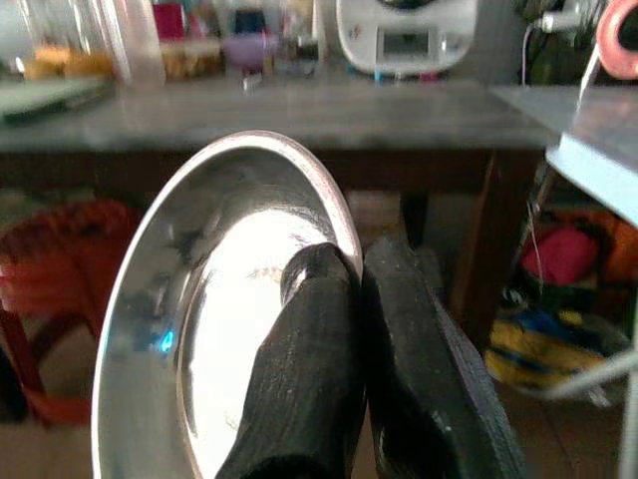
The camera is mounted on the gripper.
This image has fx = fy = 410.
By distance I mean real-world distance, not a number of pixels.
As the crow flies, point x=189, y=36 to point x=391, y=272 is 1.13m.
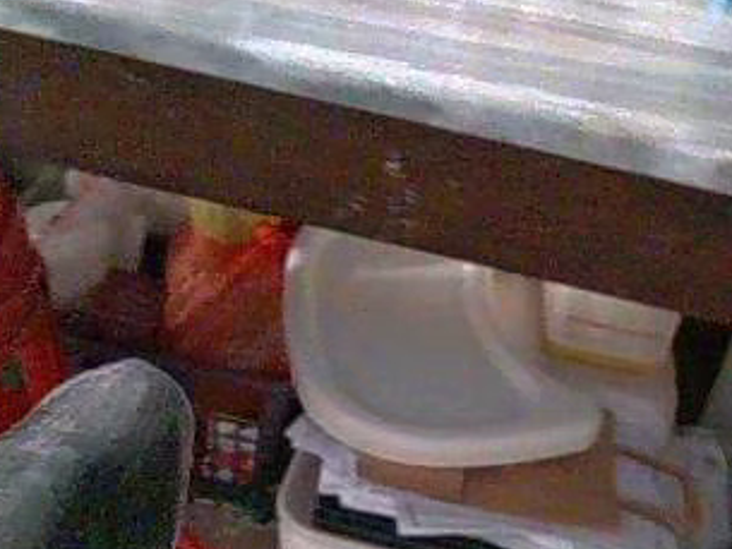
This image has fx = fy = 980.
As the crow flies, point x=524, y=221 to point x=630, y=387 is 0.58m.
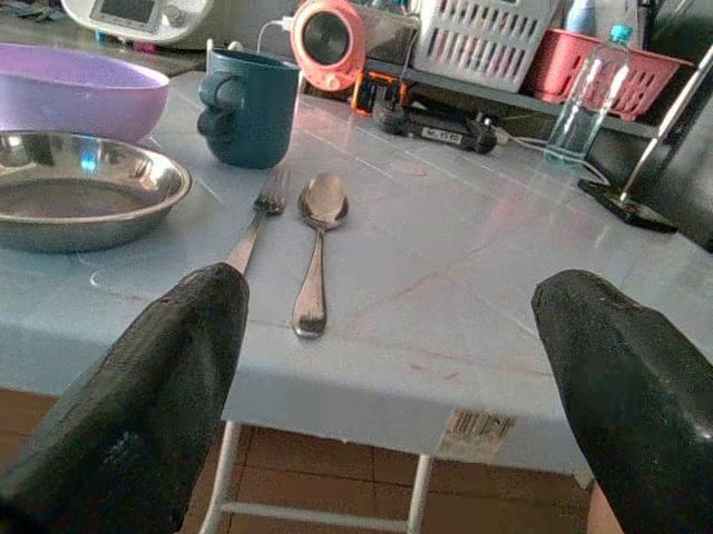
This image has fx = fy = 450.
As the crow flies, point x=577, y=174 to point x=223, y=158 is 0.59m.
